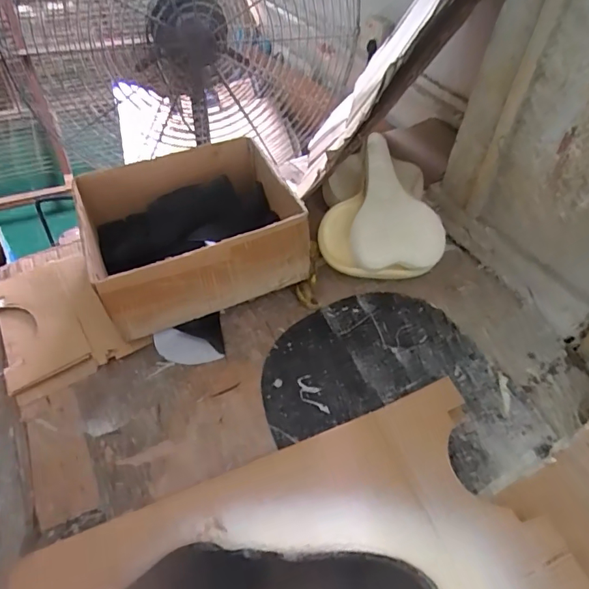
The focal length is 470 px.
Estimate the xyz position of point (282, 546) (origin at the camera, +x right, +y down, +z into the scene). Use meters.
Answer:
(-0.014, 0.300, 0.564)

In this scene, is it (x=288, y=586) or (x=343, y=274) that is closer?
(x=288, y=586)

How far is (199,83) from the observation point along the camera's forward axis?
0.976m

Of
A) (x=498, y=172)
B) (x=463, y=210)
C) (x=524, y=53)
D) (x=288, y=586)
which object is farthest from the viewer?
(x=463, y=210)

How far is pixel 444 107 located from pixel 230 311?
2.926 feet

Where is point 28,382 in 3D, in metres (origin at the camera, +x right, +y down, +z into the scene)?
(-0.399, 0.132, 0.712)

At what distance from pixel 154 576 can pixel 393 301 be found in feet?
1.714

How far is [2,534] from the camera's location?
0.611m

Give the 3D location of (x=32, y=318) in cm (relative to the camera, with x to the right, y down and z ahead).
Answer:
(-43.6, 4.0, 79.0)

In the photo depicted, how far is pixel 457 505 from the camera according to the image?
58.2cm

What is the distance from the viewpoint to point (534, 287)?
2.619 ft

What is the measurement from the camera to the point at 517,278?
0.822m

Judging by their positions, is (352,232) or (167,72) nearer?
(352,232)

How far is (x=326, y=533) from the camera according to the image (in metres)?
0.574

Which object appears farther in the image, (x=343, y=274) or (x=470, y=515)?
(x=343, y=274)

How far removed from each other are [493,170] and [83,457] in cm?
77.7

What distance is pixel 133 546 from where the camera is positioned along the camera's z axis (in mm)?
561

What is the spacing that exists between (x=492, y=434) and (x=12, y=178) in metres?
2.424

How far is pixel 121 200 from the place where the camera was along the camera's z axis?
2.755 feet

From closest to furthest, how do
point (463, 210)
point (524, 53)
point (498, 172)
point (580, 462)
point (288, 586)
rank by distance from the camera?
point (288, 586)
point (580, 462)
point (524, 53)
point (498, 172)
point (463, 210)

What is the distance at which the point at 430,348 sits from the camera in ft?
2.435

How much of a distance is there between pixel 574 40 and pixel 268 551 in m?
0.761

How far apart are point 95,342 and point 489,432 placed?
59.5 cm
